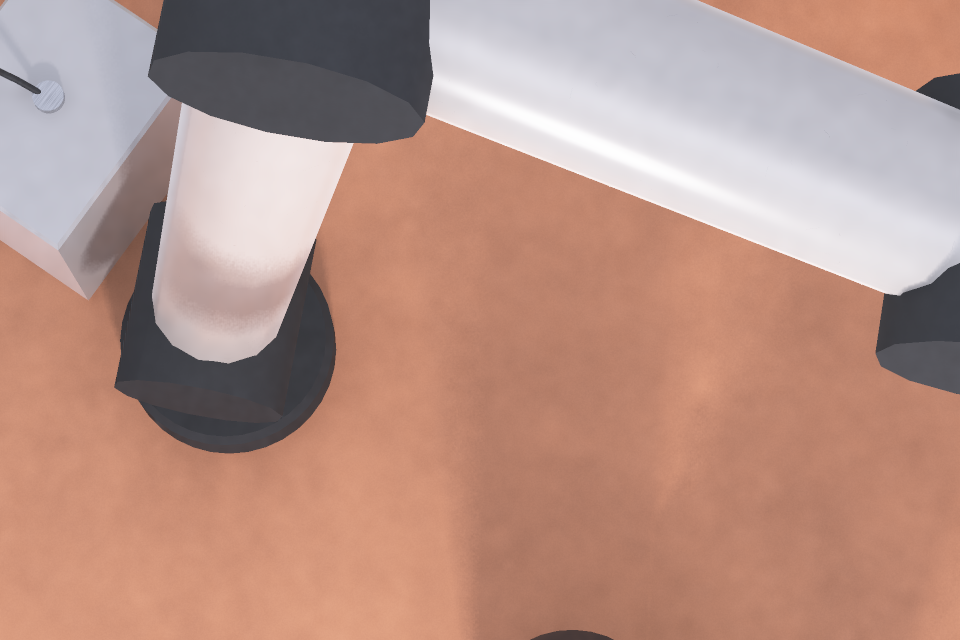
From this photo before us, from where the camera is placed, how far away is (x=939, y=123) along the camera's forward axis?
0.960m

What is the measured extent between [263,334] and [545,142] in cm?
49.2

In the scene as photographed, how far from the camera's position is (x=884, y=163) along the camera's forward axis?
945mm

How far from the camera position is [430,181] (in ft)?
5.278

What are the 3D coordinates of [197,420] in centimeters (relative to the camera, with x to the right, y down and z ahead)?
(-15.0, 5.3, 154.5)

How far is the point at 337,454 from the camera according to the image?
5.173 ft

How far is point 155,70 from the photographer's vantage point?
897 millimetres

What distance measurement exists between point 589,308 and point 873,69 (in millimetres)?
210

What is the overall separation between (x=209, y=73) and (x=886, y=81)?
9.10 inches

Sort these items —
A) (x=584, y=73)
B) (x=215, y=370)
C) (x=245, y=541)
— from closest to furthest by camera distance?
(x=584, y=73) < (x=215, y=370) < (x=245, y=541)

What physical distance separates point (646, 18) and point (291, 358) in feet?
1.951

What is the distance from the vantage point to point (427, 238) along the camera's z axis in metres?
1.602

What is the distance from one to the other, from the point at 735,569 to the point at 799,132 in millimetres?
660

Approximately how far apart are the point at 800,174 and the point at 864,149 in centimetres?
2.3

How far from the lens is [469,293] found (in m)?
1.595

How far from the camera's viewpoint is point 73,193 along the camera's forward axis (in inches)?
58.36

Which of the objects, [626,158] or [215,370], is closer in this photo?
[626,158]

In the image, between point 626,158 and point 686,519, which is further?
point 686,519

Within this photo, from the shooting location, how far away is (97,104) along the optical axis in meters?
1.492

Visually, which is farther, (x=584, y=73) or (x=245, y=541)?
(x=245, y=541)

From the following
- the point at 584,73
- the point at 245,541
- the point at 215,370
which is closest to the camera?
the point at 584,73

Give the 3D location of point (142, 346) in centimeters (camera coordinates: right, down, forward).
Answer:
(-16.9, 1.3, 145.6)

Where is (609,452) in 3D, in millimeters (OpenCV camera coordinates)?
(70, 72, 1577)
